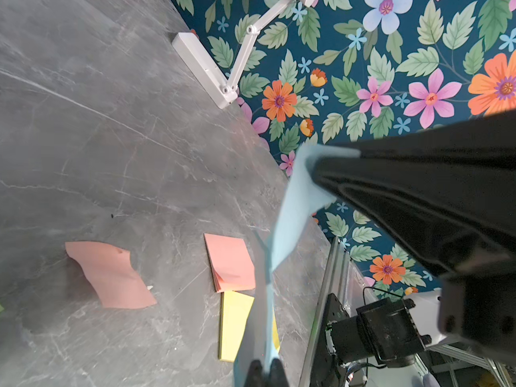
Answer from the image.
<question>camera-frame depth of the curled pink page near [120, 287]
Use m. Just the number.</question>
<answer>0.243</answer>
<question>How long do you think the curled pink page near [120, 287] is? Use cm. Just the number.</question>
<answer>6.9</answer>
